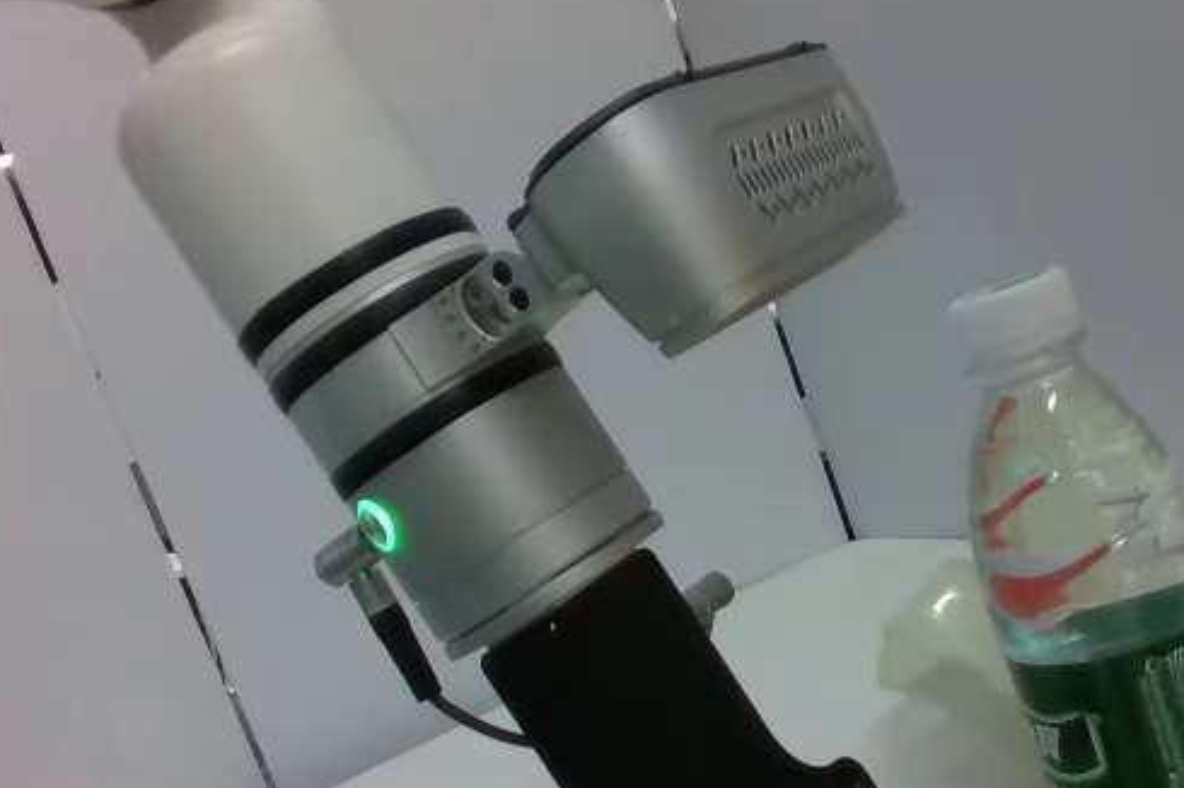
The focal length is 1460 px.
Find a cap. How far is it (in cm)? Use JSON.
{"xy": [1008, 322], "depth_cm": 36.9}
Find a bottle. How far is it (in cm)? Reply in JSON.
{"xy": [1093, 559], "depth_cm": 37.1}
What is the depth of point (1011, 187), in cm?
72.9
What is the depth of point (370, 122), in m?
0.313
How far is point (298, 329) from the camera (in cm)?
30.2
